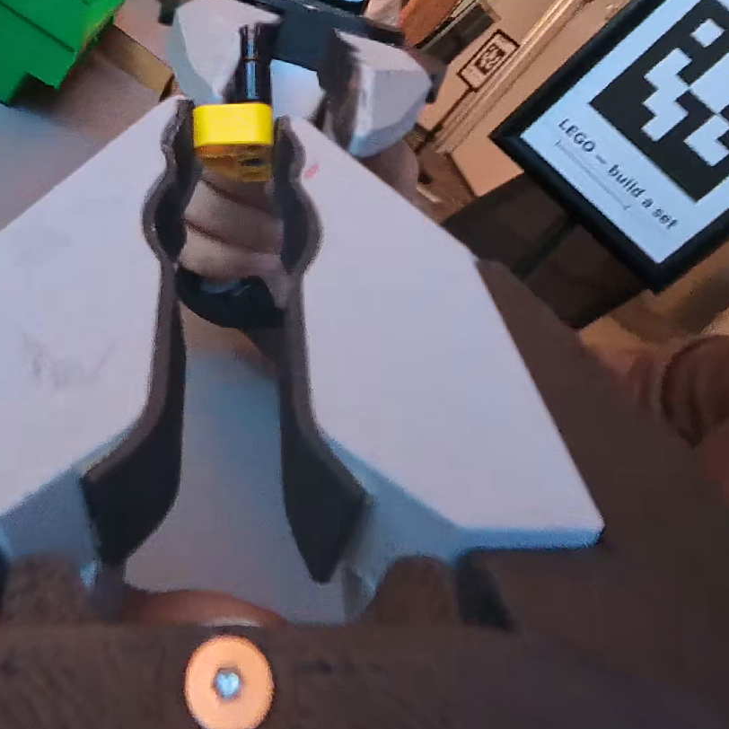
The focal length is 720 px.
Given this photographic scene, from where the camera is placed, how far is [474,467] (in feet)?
0.249

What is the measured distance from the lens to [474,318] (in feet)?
0.295

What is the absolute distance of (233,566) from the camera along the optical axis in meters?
0.254

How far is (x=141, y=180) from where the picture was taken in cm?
10.0

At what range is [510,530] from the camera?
0.237 feet

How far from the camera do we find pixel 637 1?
71.5cm

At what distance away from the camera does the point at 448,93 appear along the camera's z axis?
479.6 centimetres

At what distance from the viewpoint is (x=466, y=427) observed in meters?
0.079

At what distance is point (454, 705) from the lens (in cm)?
5.8
